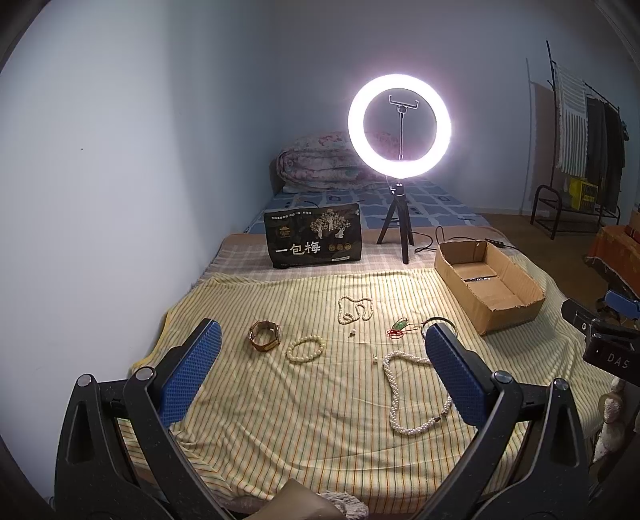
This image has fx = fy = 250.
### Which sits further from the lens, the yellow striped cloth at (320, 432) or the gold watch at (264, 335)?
gold watch

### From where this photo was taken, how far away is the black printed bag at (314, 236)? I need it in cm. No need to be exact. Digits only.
62

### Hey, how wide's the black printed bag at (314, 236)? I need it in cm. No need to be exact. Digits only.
15

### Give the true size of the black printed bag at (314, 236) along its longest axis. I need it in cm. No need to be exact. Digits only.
24

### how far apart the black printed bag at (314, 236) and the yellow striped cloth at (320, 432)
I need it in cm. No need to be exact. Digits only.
45

